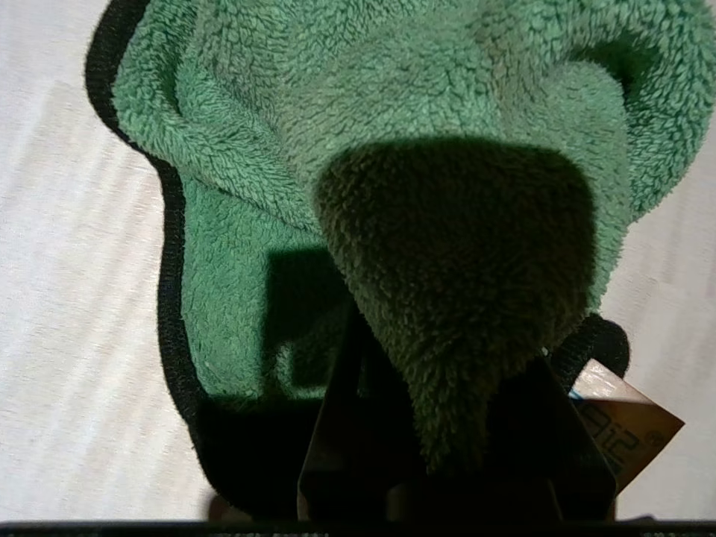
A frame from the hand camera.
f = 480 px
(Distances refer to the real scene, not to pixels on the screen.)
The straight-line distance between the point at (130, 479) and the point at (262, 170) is 0.120 m.
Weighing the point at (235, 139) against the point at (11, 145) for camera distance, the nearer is the point at (235, 139).
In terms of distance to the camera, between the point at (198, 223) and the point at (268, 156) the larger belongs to the point at (198, 223).
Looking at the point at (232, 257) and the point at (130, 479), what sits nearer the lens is the point at (232, 257).
